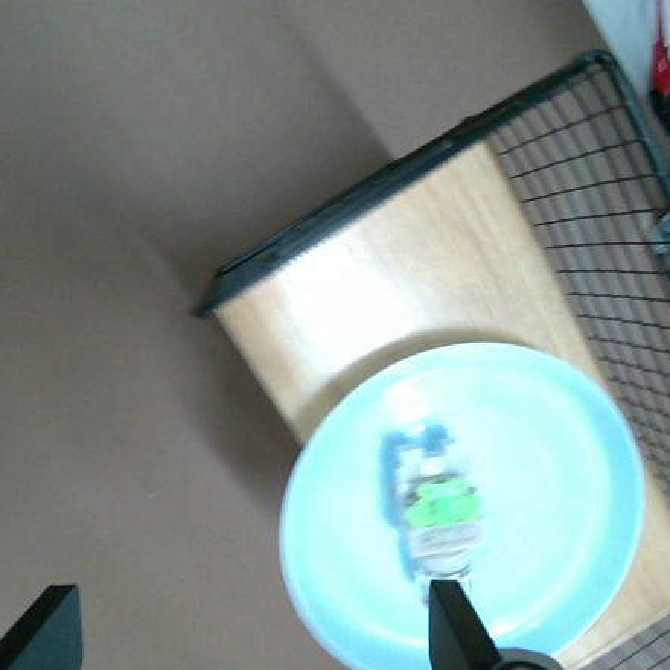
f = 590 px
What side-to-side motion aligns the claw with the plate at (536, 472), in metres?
0.136 metres to the right
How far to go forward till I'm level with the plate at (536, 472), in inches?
about 5.7 inches
